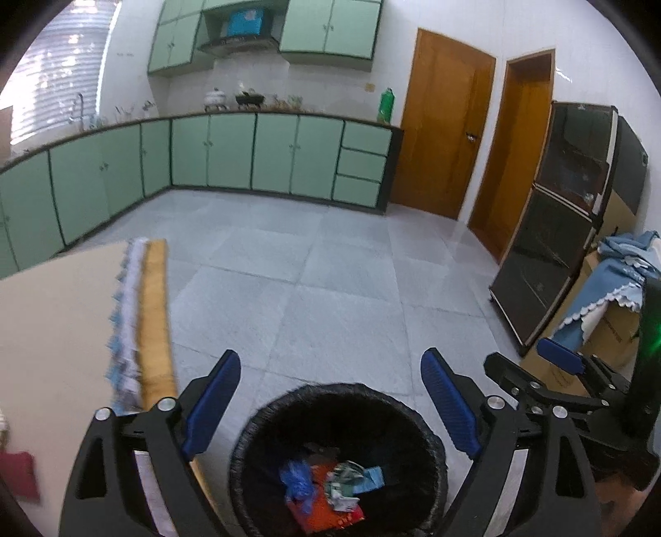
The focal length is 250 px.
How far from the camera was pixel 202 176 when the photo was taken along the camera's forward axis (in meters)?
1.997

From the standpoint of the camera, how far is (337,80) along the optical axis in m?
1.838

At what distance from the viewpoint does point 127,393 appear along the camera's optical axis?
141 millimetres

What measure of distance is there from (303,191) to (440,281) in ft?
4.325

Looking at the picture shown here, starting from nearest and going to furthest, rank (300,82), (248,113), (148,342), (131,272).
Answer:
(148,342)
(131,272)
(248,113)
(300,82)

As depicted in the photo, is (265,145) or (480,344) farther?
(265,145)

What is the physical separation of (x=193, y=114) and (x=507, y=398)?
2.889m

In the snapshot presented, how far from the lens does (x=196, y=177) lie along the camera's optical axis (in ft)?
6.573

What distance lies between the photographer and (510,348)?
0.961m

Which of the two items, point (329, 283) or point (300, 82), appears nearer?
point (329, 283)

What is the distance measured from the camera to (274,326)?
909 mm

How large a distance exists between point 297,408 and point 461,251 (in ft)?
5.982

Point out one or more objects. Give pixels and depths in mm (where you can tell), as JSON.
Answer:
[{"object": "black-lined trash bin", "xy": [265, 417], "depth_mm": 350}, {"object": "dark cabinet", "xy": [550, 264]}, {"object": "red scrap", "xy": [17, 475]}, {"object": "beige cloth", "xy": [54, 331]}]

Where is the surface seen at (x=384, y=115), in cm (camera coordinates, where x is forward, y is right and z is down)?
(171.2, 44.0, -135.0)

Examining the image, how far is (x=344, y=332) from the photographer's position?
939 mm

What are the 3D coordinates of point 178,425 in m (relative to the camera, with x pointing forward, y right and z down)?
(0.062, -0.050, 0.048)

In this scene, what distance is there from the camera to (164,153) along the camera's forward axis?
178.7cm

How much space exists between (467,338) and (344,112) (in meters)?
2.181
